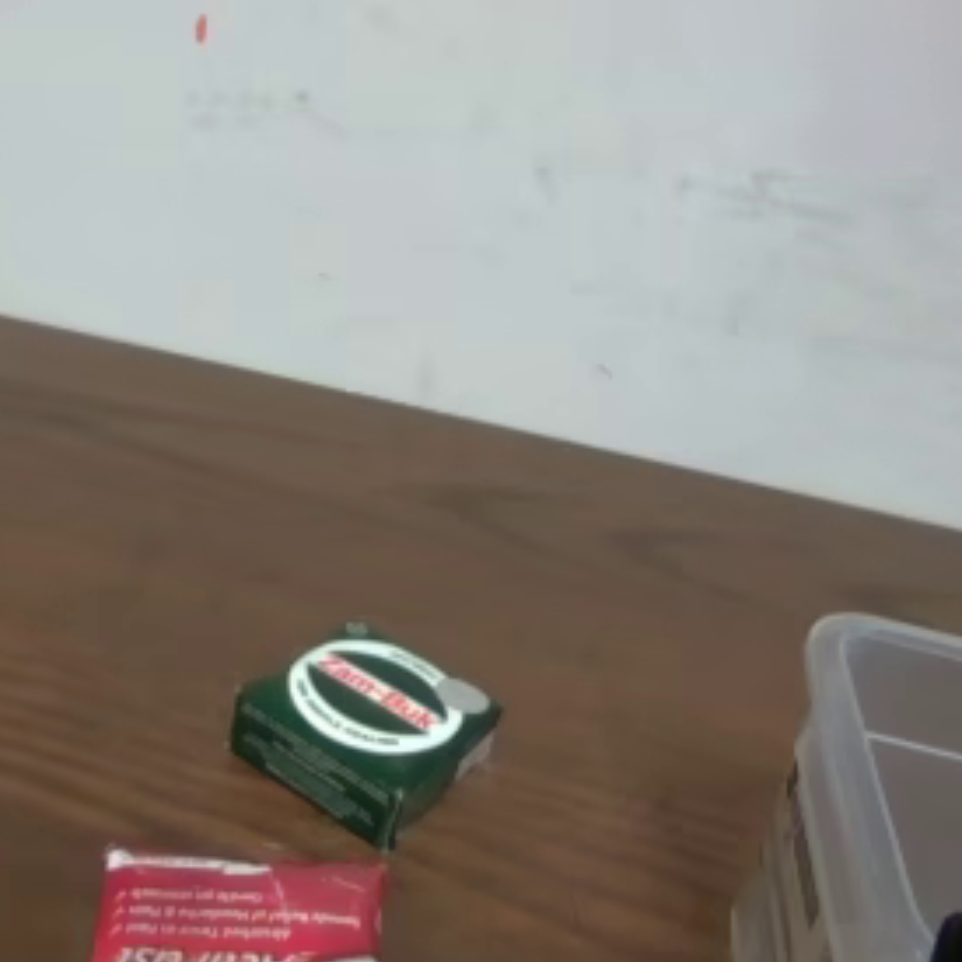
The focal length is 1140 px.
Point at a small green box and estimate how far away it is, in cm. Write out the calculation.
Location: (365, 729)
Edges: (286, 673), (449, 782)
Size in pixels = √((449 − 286)² + (782 − 673)²) = 196 px
Real size ≈ 6.0 cm
Distance = focal length × real size / size in pixels = 1140 × 6.0 / 196 = 34.9 cm
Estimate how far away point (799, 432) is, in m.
0.592
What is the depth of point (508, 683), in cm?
42.1
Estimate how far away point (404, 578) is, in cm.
47.2
